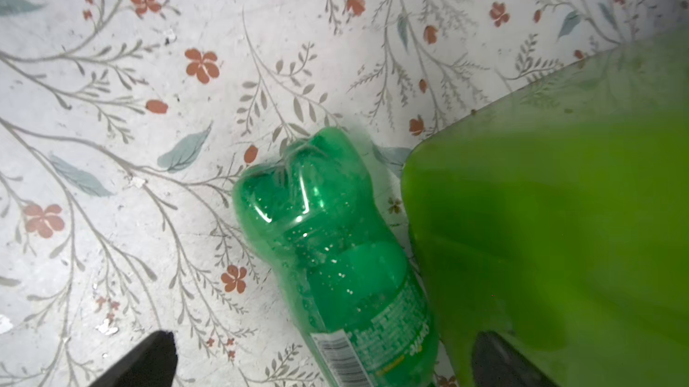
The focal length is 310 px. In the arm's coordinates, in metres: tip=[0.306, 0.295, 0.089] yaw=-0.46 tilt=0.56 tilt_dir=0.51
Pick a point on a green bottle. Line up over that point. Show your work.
Green bottle: at (329, 266)
Spot straight below the gripper: (293, 301)
Error right in the picture ≈ 0.012 m
Error up in the picture ≈ 0.015 m
Picture right, in the arm's axes = (cos(yaw), sin(yaw)) = (cos(-0.46), sin(-0.46)) = (0.896, -0.444)
Picture up, in the arm's axes = (-sin(yaw), cos(yaw)) = (0.444, 0.896)
Move = error right * picture right + error up * picture up = 0.012 * (0.896, -0.444) + 0.015 * (0.444, 0.896) = (0.017, 0.008) m
Goal = tip + move = (0.306, 0.295) + (0.017, 0.008) = (0.323, 0.303) m
Length of the move = sqrt(0.017^2 + 0.008^2) = 0.019 m
Lined up before the move (within 0.02 m)? 0.019 < 0.02, so yes
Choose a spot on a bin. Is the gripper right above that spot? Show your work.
Bin: at (595, 213)
Spot straight below the gripper: (293, 301)
Error right in the picture ≈ 0.073 m
Error up in the picture ≈ 0.038 m
Picture right, in the arm's axes = (cos(yaw), sin(yaw)) = (cos(-0.46), sin(-0.46)) = (0.896, -0.444)
Picture up, in the arm's axes = (-sin(yaw), cos(yaw)) = (0.444, 0.896)
Move = error right * picture right + error up * picture up = 0.073 * (0.896, -0.444) + 0.038 * (0.444, 0.896) = (0.082, 0.002) m
Goal = tip + move = (0.306, 0.295) + (0.082, 0.002) = (0.388, 0.297) m
Length of the move = sqrt(0.082^2 + 0.002^2) = 0.082 m
Lined up (within 0.02 m)? 0.082 >= 0.02, so no
